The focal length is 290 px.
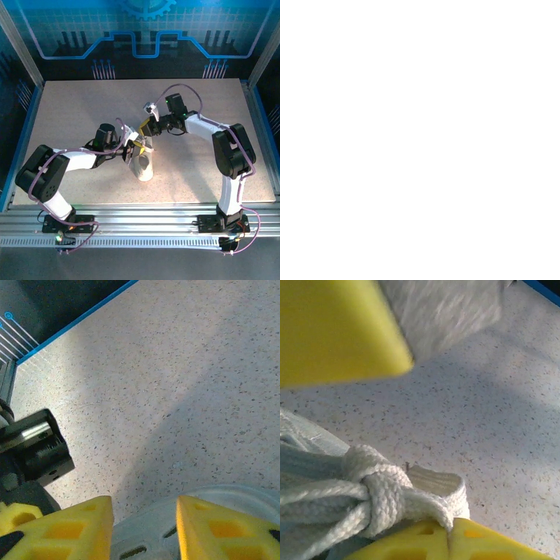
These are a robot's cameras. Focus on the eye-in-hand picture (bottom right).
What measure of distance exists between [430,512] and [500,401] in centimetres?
22.8

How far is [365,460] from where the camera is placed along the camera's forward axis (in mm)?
87

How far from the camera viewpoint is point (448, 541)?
0.239 feet

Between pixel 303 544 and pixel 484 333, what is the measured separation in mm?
334

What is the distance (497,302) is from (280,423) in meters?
0.112

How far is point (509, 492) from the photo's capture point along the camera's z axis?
8.78 inches

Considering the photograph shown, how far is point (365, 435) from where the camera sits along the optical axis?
0.211 m

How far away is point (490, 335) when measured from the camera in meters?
0.362

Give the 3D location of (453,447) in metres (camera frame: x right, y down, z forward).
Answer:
(0.028, 0.022, 0.232)

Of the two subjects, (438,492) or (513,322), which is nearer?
(438,492)

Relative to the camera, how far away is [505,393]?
300mm

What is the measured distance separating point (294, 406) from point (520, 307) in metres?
0.392

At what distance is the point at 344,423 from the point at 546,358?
301 mm

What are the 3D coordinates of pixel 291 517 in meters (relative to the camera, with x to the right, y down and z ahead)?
(-0.036, 0.027, 0.081)

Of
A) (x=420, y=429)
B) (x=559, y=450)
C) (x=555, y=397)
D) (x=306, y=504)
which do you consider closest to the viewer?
(x=306, y=504)

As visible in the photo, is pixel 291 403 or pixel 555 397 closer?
pixel 291 403

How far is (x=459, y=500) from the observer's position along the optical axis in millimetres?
93

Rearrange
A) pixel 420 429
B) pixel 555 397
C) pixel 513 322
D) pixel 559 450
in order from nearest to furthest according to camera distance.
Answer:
pixel 420 429 → pixel 559 450 → pixel 555 397 → pixel 513 322

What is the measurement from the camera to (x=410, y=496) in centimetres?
8.2

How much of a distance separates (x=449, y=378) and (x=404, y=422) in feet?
0.258

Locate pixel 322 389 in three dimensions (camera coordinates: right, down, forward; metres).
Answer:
(-0.073, -0.023, 0.222)

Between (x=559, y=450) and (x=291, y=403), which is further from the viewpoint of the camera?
(x=559, y=450)

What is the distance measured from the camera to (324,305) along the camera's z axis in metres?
0.042
